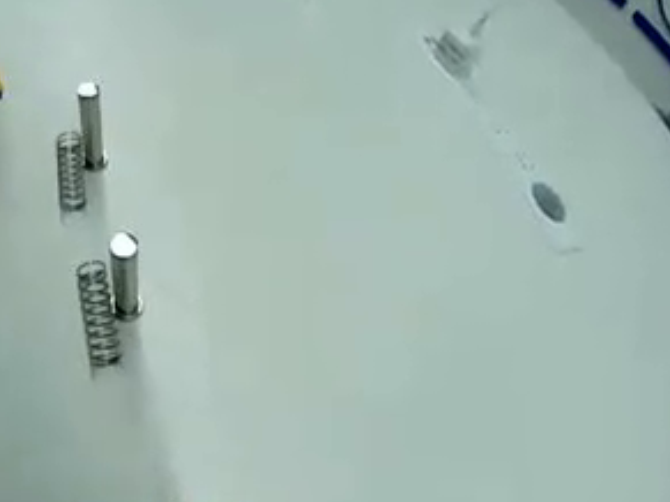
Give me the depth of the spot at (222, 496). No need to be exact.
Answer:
That's 19 centimeters.
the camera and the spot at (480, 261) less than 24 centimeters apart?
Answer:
No.
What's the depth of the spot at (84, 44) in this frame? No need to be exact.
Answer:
Maybe 32 centimeters.
